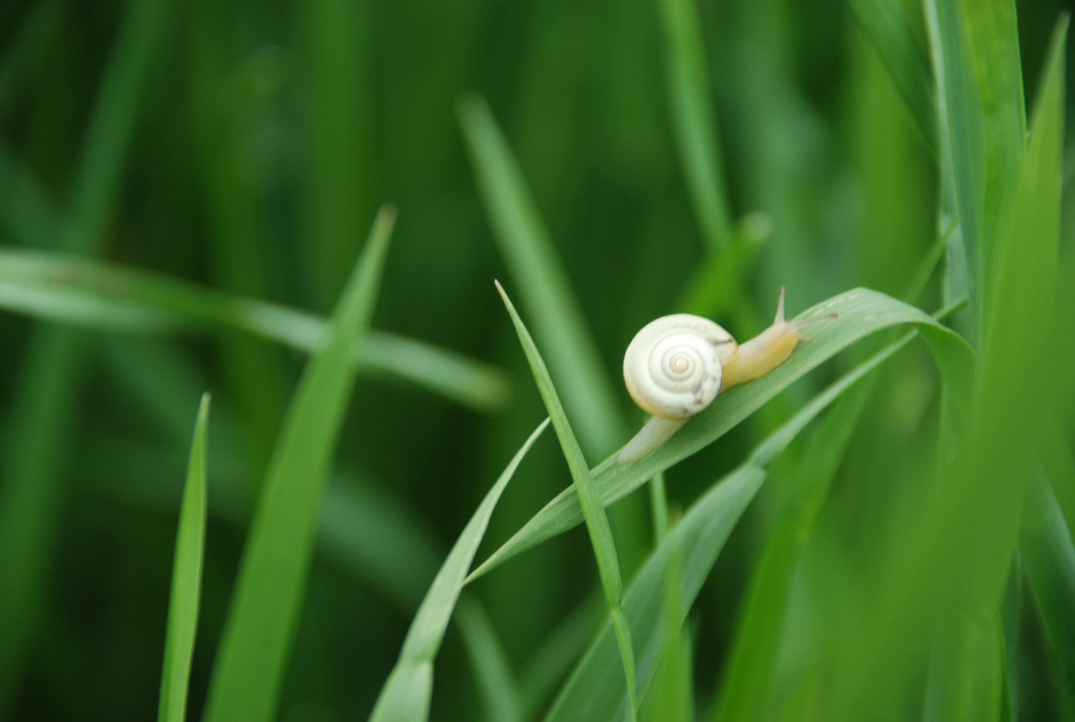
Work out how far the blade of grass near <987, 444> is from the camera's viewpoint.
roughly 9.4 centimetres
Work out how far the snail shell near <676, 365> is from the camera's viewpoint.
roughly 14.2 centimetres
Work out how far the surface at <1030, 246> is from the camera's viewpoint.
roughly 10.2 centimetres
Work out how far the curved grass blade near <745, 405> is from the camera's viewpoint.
roughly 13.0 centimetres
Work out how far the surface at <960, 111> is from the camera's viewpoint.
roughly 12.1 centimetres
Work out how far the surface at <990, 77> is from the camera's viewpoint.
roughly 11.9 centimetres
